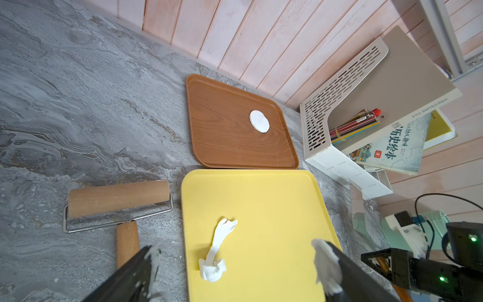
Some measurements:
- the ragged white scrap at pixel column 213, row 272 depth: 8.7 in
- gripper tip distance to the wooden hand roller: 7.2 in
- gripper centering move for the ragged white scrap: 1.2 in left, then 5.5 in down
